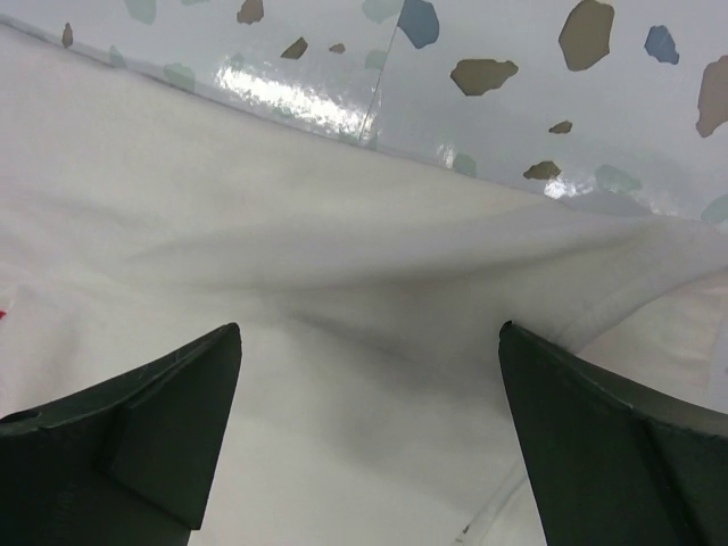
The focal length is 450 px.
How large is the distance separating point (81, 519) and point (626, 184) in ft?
0.514

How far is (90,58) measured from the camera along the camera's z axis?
170 millimetres

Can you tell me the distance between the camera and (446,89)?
0.143 m

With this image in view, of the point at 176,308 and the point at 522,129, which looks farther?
the point at 176,308

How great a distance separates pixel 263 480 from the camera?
0.202 metres

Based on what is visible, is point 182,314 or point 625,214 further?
point 182,314

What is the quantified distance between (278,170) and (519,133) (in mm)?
84

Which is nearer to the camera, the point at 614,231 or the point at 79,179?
the point at 614,231

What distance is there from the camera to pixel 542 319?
0.495 feet

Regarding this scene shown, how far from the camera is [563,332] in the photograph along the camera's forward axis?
0.490 ft

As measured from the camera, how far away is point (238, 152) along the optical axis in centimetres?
16.5

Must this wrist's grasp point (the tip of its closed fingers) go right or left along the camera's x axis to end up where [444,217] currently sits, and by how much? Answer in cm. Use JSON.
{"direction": "right", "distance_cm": 2.6}

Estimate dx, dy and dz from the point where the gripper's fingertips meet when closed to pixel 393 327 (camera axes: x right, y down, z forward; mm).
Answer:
(9, 0, 18)

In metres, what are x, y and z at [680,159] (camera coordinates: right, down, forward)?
(0.092, -0.036, 0.132)

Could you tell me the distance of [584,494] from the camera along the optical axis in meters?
0.090

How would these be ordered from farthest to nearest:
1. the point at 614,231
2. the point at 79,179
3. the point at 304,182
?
the point at 79,179, the point at 304,182, the point at 614,231

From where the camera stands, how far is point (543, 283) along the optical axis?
148 millimetres

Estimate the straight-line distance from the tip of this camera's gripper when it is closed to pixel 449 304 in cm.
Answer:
3.2

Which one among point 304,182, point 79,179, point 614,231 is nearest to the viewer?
point 614,231

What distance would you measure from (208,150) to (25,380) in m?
0.160

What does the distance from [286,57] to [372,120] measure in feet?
0.122

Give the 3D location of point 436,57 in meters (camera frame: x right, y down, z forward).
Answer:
(0.020, -0.071, 0.141)

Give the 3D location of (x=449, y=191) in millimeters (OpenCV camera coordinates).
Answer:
(26, -30, 150)

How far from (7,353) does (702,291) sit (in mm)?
299

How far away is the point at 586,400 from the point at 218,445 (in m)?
0.097

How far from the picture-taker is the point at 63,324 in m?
0.207

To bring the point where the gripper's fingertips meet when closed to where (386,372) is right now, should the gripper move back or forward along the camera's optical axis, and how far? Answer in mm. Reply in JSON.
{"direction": "forward", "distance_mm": 24}
